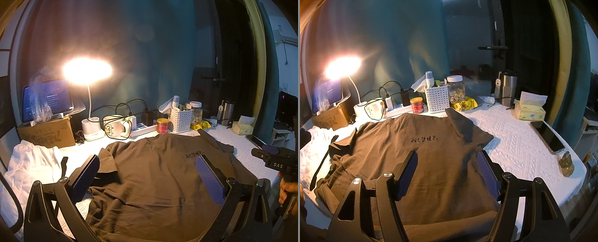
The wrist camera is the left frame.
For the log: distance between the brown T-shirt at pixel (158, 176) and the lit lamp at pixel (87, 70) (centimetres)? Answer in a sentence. The straight-line distance between the brown T-shirt at pixel (158, 176) and the lit lamp at pixel (87, 70) is 44.0 cm.
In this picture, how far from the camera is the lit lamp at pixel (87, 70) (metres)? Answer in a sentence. In camera coordinates, the lit lamp at pixel (87, 70) has a depth of 0.356 m.
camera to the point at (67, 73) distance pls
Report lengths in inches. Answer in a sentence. The point at (67, 73) is at a depth of 14.5 in.
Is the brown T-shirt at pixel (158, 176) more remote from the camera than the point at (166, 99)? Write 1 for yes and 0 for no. 0
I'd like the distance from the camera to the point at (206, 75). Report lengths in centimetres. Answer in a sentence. From the viewpoint of this photo, the point at (206, 75) is 68.6 cm away.
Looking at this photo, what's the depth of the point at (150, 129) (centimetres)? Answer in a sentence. Measured from the camera, the point at (150, 129) is 56.6 cm away.
